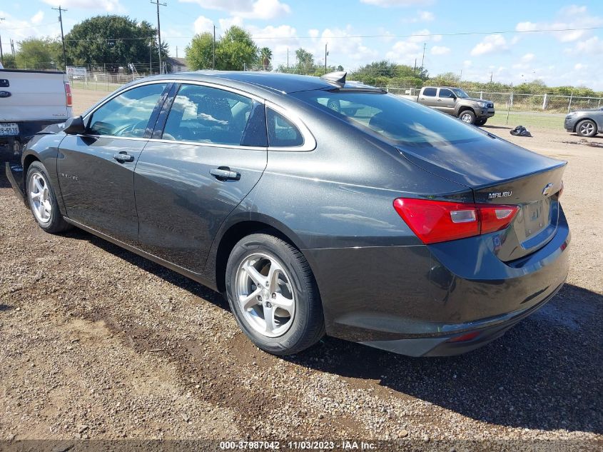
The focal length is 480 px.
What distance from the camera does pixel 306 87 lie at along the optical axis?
3256 millimetres

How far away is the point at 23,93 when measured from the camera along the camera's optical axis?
7.22 metres

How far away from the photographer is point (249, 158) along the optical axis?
294cm

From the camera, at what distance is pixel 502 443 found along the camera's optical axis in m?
2.35

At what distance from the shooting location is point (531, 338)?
334 cm

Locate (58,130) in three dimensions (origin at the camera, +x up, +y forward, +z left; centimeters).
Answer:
(94, 476, 239)

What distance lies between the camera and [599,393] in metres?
2.74

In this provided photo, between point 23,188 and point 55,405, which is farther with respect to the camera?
point 23,188

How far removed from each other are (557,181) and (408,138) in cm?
96

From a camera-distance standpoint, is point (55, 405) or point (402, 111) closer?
point (55, 405)

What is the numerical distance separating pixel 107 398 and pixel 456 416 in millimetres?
1844

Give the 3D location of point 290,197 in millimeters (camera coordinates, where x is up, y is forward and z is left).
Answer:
(157, 2670, 59)

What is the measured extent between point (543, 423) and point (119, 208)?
3.21 m

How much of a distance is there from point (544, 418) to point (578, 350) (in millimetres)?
900

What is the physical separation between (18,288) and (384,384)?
114 inches

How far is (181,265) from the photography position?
346 cm

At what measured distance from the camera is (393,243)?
233cm

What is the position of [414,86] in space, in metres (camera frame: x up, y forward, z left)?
(13.65, 47.25, -11.01)

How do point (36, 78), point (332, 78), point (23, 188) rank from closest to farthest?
point (332, 78), point (23, 188), point (36, 78)

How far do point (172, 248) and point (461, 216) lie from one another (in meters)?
2.05

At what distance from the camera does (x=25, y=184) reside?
5121 mm

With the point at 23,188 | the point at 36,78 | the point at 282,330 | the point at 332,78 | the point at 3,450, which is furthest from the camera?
the point at 36,78

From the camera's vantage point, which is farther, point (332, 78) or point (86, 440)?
point (332, 78)
